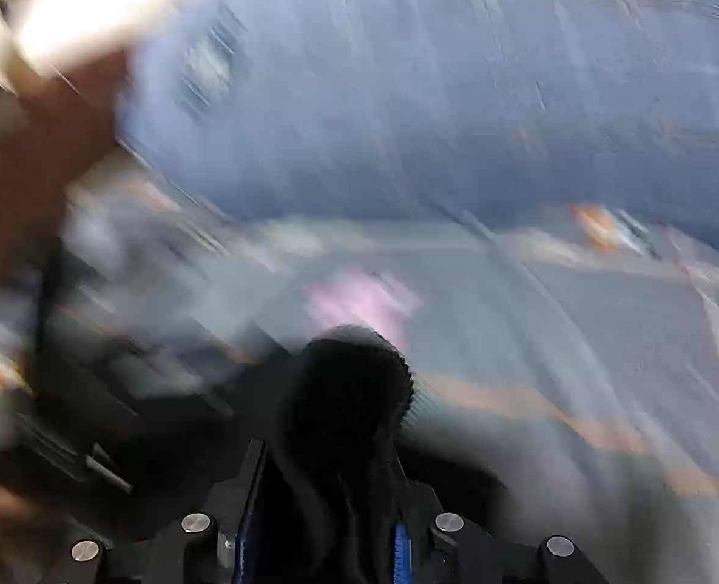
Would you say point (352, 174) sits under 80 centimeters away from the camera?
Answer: yes
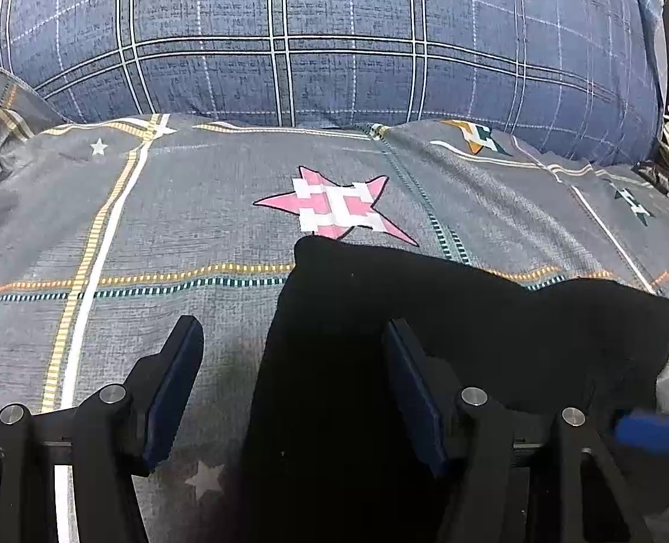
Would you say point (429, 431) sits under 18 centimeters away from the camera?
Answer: yes
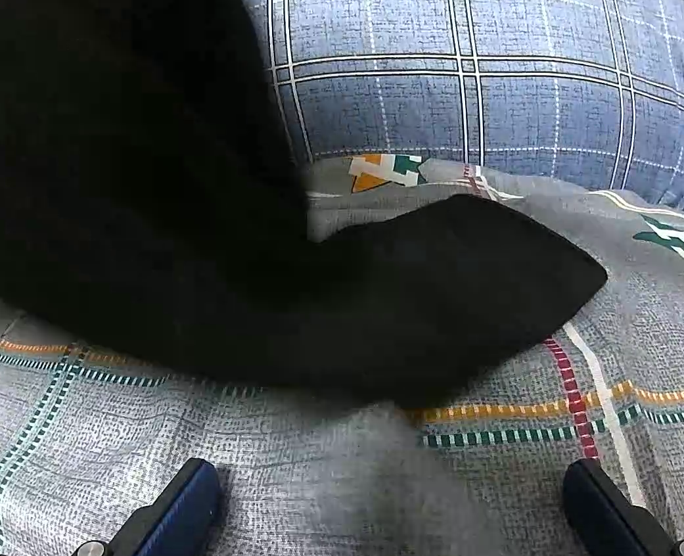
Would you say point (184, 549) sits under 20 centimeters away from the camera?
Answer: yes
